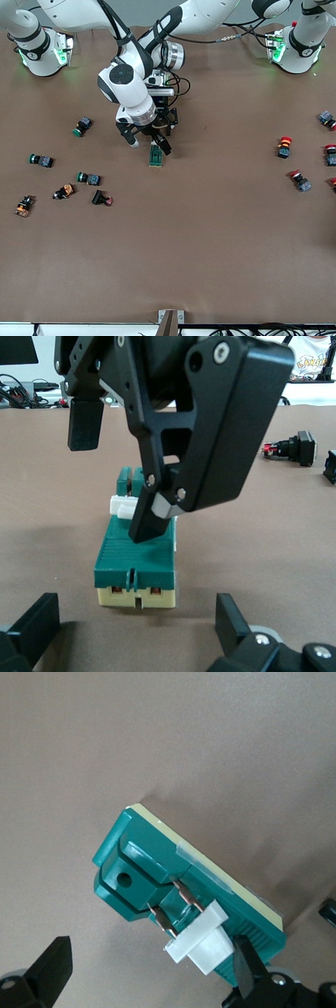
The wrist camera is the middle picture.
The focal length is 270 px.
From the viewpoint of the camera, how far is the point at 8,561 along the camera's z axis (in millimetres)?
188

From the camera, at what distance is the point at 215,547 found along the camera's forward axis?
20.8 centimetres

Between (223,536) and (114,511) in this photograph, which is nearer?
(114,511)

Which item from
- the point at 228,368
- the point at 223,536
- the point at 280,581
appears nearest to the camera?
the point at 228,368

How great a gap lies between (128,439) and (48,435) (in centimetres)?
15.0

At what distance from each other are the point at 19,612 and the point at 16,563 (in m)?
0.047

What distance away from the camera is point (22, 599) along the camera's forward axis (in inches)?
6.25

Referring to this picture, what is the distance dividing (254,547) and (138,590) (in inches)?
4.01

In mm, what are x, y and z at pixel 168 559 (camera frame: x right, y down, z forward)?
(0, 31, 150)

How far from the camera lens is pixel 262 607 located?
0.160 metres

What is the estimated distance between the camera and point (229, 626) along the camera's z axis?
124 mm

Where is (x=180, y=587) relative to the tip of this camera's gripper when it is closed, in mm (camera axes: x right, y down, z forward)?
(26, -12, 9)

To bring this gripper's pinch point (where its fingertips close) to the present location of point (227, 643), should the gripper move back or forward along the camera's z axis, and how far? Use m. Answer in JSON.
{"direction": "back", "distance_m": 0.036}

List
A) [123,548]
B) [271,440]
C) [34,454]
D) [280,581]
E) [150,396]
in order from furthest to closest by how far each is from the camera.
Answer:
1. [271,440]
2. [34,454]
3. [280,581]
4. [123,548]
5. [150,396]

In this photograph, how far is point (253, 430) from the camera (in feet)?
0.343

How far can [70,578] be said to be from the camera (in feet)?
0.576

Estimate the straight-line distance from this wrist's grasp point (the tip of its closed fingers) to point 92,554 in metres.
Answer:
0.057

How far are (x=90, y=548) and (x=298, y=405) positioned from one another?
722 mm

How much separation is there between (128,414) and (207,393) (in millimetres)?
42

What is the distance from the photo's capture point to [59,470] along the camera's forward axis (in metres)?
0.337

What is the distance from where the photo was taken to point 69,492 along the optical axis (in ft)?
0.932

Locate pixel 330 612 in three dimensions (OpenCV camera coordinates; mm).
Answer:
(92, 62, 158)

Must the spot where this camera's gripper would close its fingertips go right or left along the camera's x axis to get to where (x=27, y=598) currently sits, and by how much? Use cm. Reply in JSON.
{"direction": "left", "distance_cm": 6.7}

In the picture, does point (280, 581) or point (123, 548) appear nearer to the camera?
point (123, 548)

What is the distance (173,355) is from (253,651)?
0.115m

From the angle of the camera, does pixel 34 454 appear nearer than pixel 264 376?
No

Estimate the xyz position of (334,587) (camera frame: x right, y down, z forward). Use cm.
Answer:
(10.5, 5.3, 17.5)
